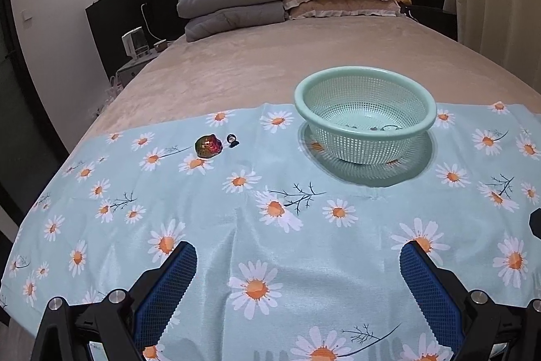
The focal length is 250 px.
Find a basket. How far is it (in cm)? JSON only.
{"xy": [364, 115], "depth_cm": 44.0}
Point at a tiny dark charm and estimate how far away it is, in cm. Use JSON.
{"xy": [207, 146], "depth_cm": 39.8}
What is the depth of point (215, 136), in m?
0.45
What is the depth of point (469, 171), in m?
0.32
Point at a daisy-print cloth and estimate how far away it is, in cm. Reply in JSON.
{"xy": [298, 315], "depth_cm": 21.8}
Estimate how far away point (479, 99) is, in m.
0.45
